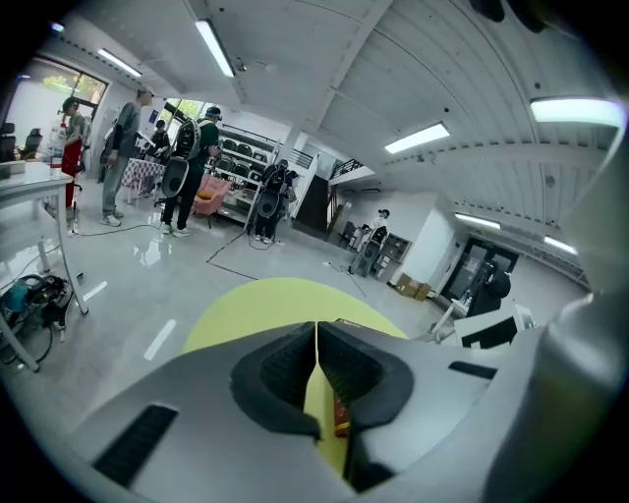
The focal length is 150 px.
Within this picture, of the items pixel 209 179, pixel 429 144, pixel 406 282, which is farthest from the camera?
pixel 406 282

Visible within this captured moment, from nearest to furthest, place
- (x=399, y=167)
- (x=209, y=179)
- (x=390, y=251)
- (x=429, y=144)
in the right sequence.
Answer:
(x=429, y=144) → (x=209, y=179) → (x=399, y=167) → (x=390, y=251)

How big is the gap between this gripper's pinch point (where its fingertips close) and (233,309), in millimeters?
234

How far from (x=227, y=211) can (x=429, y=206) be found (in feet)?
15.500

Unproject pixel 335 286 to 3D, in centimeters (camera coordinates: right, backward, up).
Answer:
(34.9, -226.3, -57.4)

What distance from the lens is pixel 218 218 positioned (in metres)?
2.757

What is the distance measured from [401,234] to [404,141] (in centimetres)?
251.6

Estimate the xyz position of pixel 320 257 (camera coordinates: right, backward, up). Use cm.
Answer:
(16.6, -328.1, -17.6)

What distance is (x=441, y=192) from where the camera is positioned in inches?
108.23

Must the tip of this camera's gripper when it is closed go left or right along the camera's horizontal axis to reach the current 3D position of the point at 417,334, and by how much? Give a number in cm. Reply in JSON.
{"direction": "right", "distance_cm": 157.0}

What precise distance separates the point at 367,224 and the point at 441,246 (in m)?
2.504

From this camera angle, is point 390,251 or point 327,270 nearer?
point 327,270

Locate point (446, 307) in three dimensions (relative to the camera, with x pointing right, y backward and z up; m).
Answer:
(4.067, -3.422, -1.745)

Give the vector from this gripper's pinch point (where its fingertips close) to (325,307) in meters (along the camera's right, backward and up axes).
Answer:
(0.028, -0.303, -0.117)

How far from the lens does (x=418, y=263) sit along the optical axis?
3.363 meters

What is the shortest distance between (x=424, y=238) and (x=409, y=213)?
790mm

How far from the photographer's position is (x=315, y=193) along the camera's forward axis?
6223 millimetres

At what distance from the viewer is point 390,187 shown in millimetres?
4255

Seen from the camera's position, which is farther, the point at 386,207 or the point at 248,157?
the point at 386,207

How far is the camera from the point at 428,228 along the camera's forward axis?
309.7cm

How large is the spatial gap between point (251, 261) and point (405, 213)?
3.989m

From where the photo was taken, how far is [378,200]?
4.767 meters

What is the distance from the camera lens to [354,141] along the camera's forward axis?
9.534 ft

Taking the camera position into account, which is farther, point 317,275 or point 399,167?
point 399,167

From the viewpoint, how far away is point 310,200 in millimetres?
5973

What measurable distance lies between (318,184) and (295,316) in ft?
22.668

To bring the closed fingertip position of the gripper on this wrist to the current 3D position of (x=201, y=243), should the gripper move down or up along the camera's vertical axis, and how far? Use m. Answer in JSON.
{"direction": "up", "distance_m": 0.144}
